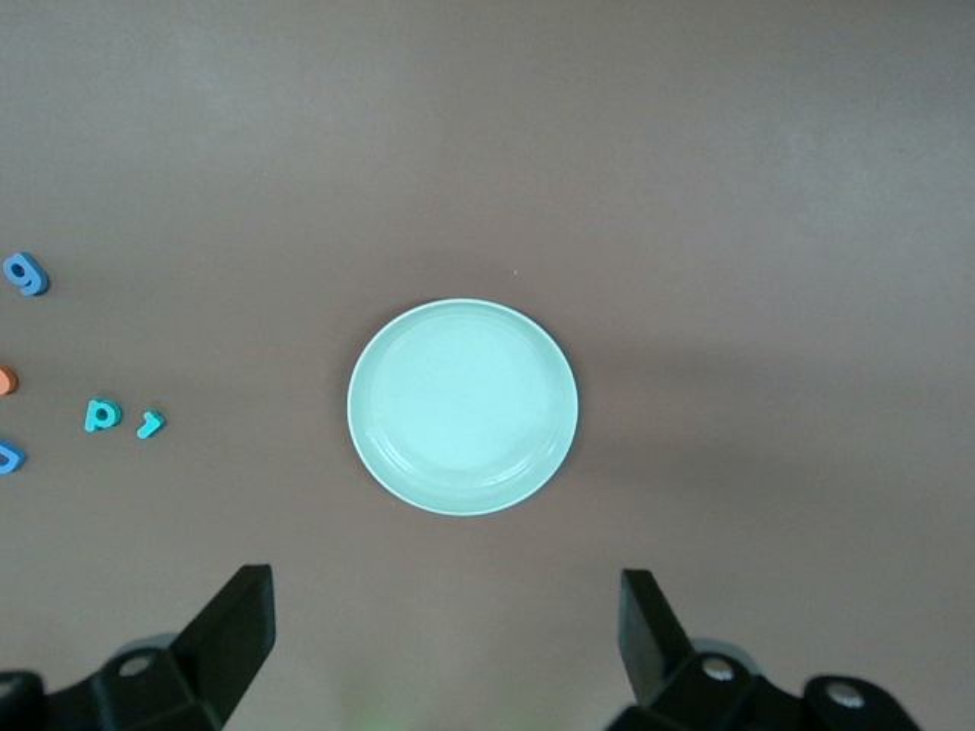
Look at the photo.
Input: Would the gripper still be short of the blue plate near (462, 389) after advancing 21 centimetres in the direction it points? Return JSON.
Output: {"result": true}
